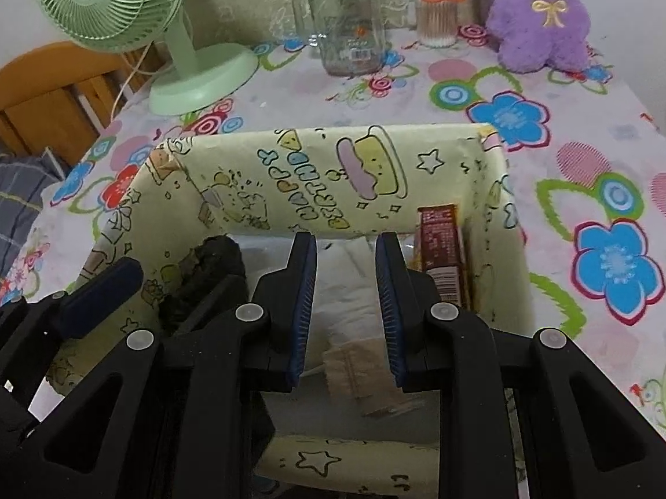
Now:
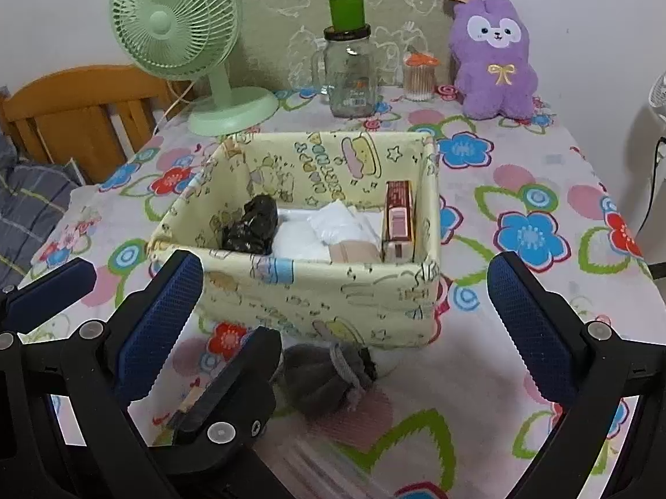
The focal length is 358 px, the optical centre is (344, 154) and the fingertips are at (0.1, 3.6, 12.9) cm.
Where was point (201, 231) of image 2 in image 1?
[128, 312]
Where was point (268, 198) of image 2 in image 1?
[226, 241]
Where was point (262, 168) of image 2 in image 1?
[215, 188]
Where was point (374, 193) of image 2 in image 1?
[396, 218]
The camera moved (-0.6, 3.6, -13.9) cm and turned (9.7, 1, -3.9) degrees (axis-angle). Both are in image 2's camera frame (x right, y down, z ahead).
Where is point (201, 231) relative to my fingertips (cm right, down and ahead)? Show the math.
In image 1: (128, 312)
Lens distortion: too large to triangulate
Estimated depth ≈ 27.1 cm
Right of the camera ≈ -11.7 cm
Down from the camera ≈ 6.3 cm
Offset = (right, down, depth) − fingertips = (-11.7, 6.3, 27.1) − (0.1, 3.6, 12.9) = (-11.8, 2.7, 14.2) cm
Between the fingers? no
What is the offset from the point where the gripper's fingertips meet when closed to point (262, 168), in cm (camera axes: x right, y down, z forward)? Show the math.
In image 1: (215, 188)
Lens distortion: small
Without the rotation = (215, 188) rotated by (-9.7, -1, 3.9) degrees = (200, 242)
Parallax in y = 242 − 168 = 74 px
Pixels from centre = 242 − 154 = 88 px
Depth = (focal length × move down − pixels from centre × move ahead) ÷ parallax = (358 × 3.6 − 88 × (-13.9)) ÷ 74 = (1288.8 − (-1223.2)) ÷ 74 = 2512 ÷ 74 = 33.9 cm
Right of the camera ≈ -7.9 cm
Down from the camera ≈ 1.4 cm
Offset = (right, down, depth) − fingertips = (-7.9, 1.4, 33.9) − (0.1, 3.6, 12.9) = (-8.0, -2.2, 21.0) cm
Between the fingers? no
